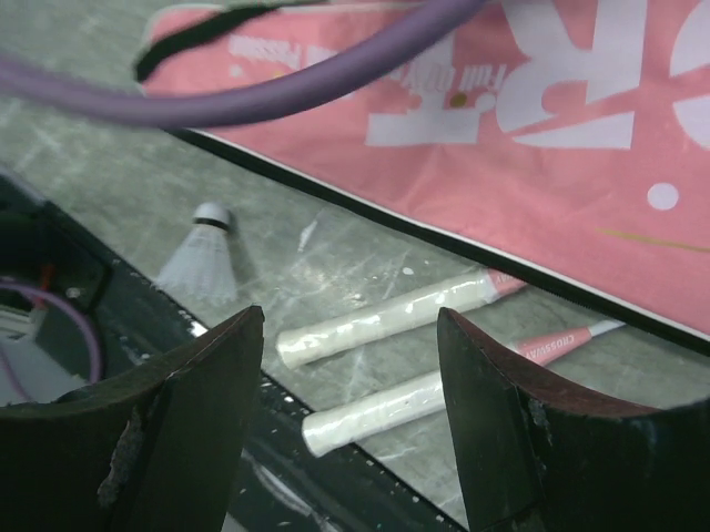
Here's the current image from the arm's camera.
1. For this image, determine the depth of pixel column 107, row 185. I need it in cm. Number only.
41.6
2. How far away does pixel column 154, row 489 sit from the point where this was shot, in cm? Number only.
7.5
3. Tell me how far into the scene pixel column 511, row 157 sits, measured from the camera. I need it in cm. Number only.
27.4
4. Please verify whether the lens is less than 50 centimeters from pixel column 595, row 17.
yes
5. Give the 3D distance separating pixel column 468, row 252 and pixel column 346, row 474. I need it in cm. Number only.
19.3
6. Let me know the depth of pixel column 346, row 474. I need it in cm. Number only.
33.2
